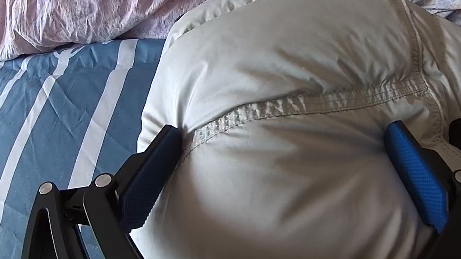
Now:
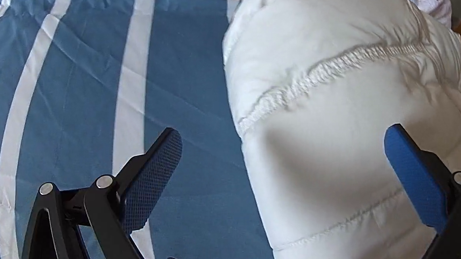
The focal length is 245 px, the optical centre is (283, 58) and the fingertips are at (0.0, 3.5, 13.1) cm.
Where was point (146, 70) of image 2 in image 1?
[108, 123]
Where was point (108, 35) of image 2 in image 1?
[88, 91]
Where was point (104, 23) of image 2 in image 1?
[87, 80]
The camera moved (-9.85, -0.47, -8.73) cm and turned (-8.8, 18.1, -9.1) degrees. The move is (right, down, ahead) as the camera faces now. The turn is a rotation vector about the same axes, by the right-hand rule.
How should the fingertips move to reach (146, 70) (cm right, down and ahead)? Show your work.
Same point in image 1: (108, 123)
Lens distortion: too large to triangulate
Depth by eye ~ 22.6 cm
Right of the camera ~ -14.3 cm
Down from the camera ~ 1.3 cm
Offset = (right, down, depth) - fingertips = (-14.3, 1.3, 22.6) - (0.0, 3.5, 13.1) = (-14.3, -2.2, 9.5) cm
Between the fingers? no
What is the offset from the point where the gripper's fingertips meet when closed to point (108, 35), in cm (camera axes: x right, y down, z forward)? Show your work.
Same point in image 1: (88, 91)
Lens distortion: too large to triangulate
Depth by eye ~ 23.3 cm
Right of the camera ~ -20.5 cm
Down from the camera ~ -2.7 cm
Offset = (right, down, depth) - fingertips = (-20.5, -2.7, 23.3) - (0.0, 3.5, 13.1) = (-20.5, -6.2, 10.2) cm
Between the fingers? no
